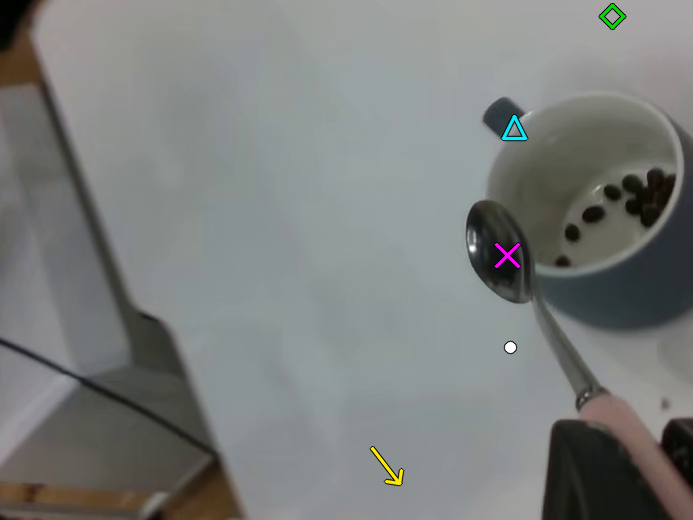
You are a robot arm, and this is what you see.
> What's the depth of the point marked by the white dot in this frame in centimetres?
39.0 cm
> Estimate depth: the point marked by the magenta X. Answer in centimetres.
18.7 cm
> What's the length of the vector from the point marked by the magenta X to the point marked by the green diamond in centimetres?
27.1 cm
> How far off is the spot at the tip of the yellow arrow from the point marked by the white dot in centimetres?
9.5 cm
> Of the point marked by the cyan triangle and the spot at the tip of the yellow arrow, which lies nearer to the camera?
the point marked by the cyan triangle
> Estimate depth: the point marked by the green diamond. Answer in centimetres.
40.5 cm
